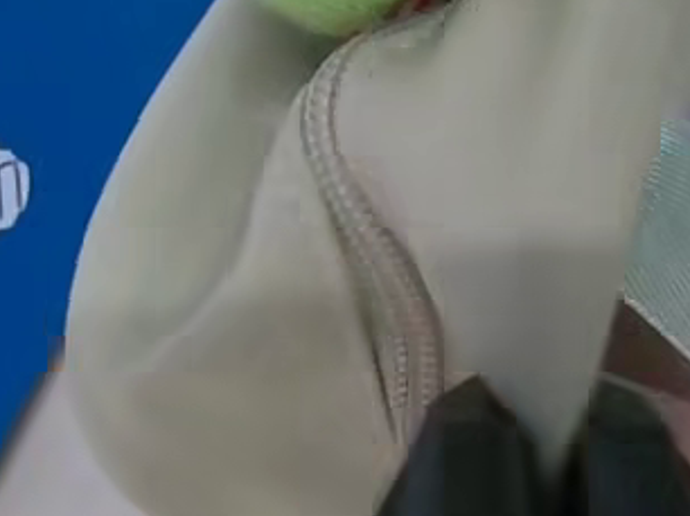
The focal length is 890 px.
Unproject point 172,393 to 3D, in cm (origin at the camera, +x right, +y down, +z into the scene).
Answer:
(-2.2, 1.8, 11.8)

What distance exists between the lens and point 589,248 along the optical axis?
0.083 m

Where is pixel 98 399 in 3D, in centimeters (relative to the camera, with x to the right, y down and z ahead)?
(-3.3, 1.9, 12.2)

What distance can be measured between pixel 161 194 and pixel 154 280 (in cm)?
1.1

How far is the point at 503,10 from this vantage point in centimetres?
10.4

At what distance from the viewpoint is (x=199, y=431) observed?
12.0 centimetres

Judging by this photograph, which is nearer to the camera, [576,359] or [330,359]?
[576,359]

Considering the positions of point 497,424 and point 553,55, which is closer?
point 497,424

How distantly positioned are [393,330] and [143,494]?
0.163ft

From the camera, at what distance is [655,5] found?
97 mm

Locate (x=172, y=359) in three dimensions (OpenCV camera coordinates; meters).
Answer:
(-0.022, 0.013, 0.116)

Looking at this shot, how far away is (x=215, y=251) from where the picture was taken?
0.117 m

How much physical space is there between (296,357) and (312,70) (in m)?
0.038

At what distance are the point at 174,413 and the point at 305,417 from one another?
0.057 ft

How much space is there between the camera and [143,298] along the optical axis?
11.9cm

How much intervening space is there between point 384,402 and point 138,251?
0.038 m

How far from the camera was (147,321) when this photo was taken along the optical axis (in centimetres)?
11.8

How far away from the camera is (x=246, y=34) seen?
123mm

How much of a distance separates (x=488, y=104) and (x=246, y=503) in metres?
0.068

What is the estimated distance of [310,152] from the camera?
0.109 metres
